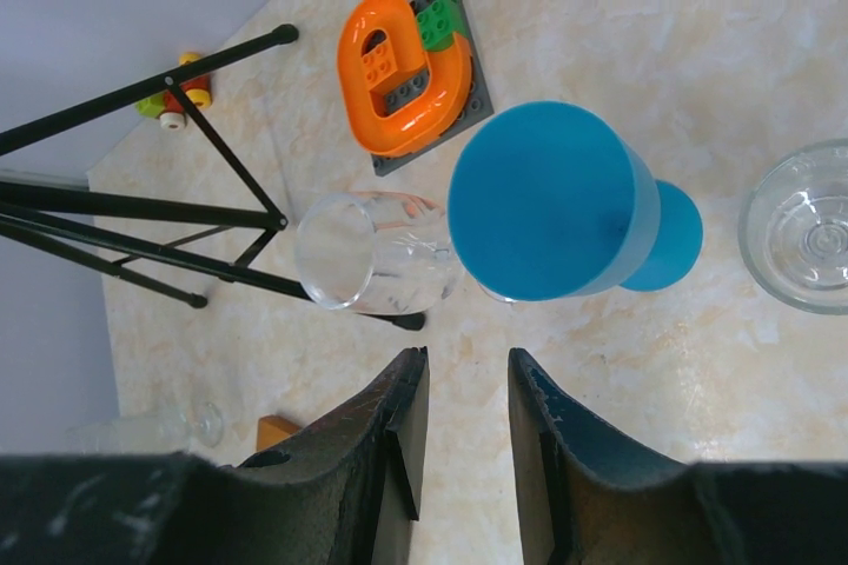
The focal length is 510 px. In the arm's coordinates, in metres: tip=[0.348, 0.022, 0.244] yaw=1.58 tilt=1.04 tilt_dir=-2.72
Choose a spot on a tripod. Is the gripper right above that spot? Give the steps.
Tripod: at (14, 203)
Where the gripper would land: (662, 328)
Offset right in the image ≈ -0.354 m
Offset up in the image ≈ 0.082 m
Image right, in the arm's axes = (cos(yaw), sin(yaw)) = (cos(1.58), sin(1.58)) = (-0.009, 1.000)
Image up, in the arm's axes = (-sin(yaw), cos(yaw)) = (-1.000, -0.009)
Move = offset right * image right + offset up * image up = -0.354 * (-0.009, 1.000) + 0.082 * (-1.000, -0.009) = (-0.079, -0.355) m
Goal = tip + move = (0.348, 0.022) + (-0.079, -0.355) = (0.269, -0.333) m
Length of the move = sqrt((-0.079)^2 + (-0.355)^2) = 0.364 m
Lined up (within 0.02 m)? 0.364 >= 0.02, so no
